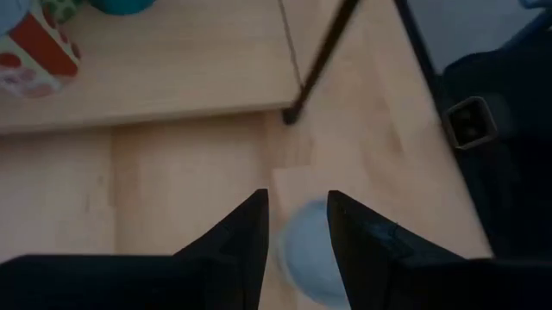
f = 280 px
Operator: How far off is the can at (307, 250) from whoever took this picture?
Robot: The z-distance from the camera to the can at (307, 250) is 24.3 cm.
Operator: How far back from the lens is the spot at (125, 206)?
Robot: The spot at (125, 206) sits 23.0 cm from the camera.
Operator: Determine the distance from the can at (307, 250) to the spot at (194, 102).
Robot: Between the can at (307, 250) and the spot at (194, 102), the distance is 15.7 cm.
